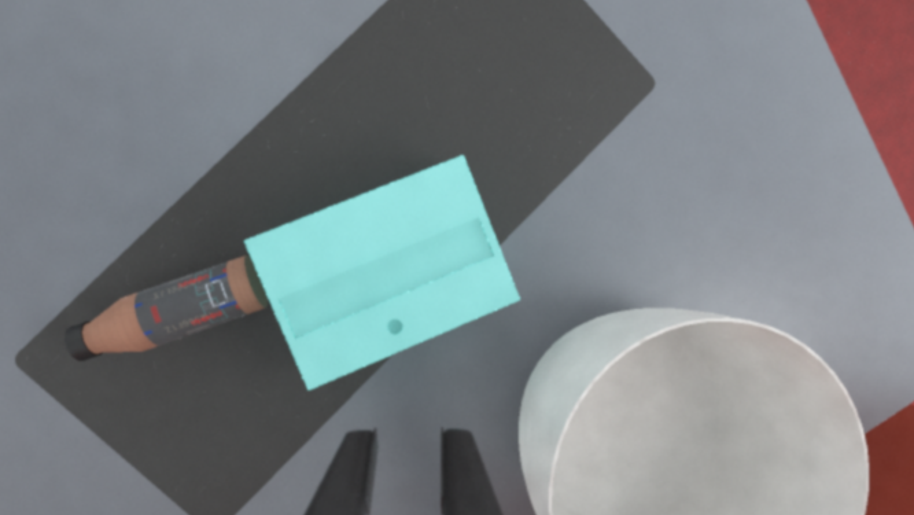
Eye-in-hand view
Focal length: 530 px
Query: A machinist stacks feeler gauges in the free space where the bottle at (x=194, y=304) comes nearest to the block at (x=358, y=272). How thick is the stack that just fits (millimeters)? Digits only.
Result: 14
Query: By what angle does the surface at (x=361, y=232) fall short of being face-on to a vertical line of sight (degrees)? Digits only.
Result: 0
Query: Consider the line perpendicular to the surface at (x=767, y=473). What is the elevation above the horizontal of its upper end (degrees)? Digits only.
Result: 9
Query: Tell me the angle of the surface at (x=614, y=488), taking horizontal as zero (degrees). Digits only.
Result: 0
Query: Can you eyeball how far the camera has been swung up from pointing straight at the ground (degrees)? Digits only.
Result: 8
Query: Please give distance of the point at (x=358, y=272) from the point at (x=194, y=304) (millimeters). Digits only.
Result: 134
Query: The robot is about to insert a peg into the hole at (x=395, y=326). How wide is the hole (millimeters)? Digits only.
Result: 12
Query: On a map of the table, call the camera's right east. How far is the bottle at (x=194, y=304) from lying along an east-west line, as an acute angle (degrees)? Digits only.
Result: 19
